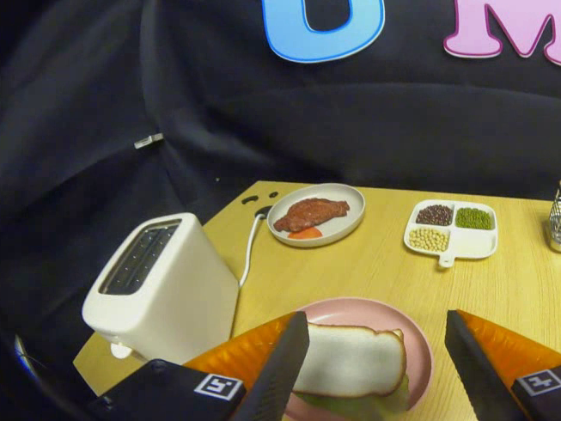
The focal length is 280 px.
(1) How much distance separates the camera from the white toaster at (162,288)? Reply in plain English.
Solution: Roughly 0.275 meters from the viewpoint.
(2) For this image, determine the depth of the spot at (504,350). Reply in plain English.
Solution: It's about 0.074 meters away.
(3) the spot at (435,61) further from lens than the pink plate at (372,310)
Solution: Yes.
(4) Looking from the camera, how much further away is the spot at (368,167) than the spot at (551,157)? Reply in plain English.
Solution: Just about 0.276 meters.
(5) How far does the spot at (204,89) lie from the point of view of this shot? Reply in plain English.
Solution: 0.776 meters.
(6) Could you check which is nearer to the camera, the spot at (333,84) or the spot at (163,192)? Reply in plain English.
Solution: That would be the spot at (333,84).
